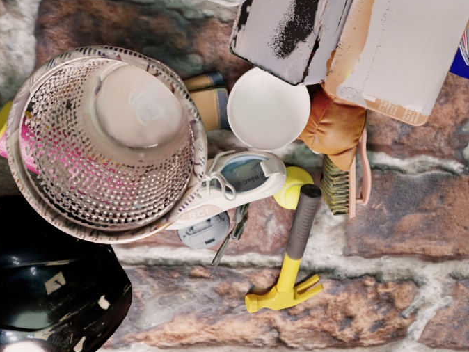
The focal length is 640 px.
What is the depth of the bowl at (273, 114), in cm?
90.3
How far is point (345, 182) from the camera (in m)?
0.96
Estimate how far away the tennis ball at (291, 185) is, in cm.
98.4
